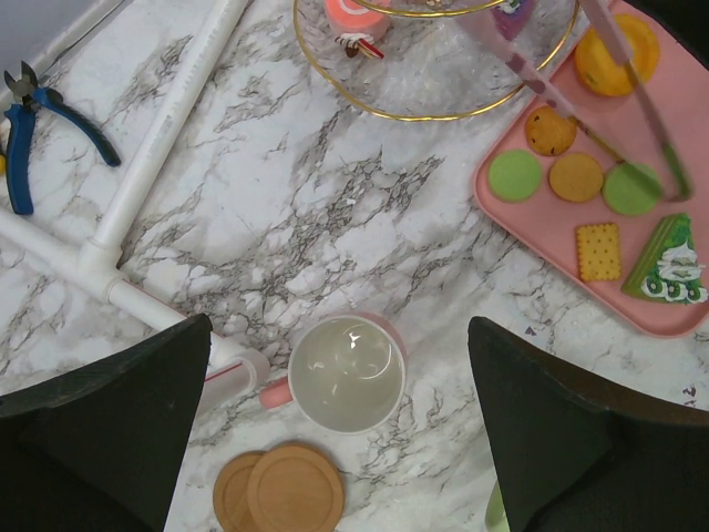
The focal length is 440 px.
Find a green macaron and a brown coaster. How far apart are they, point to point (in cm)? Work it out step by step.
Green macaron: at (515, 169), depth ≈ 37.2 cm
Brown coaster: at (296, 492), depth ≈ 38.9 cm
Difference across the image ≈ 34.5 cm
Depth difference = 38.9 − 37.2 = 1.7 cm
Total distance = √(difference across the image² + depth difference²) = √(34.5² + 1.7²) = 34.5 cm
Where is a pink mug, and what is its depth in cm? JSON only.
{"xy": [346, 381], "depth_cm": 38.0}
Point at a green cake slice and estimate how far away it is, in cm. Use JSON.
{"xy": [666, 276], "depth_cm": 32.7}
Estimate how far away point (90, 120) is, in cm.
44.2
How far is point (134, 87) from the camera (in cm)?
43.6
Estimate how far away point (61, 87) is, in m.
0.448
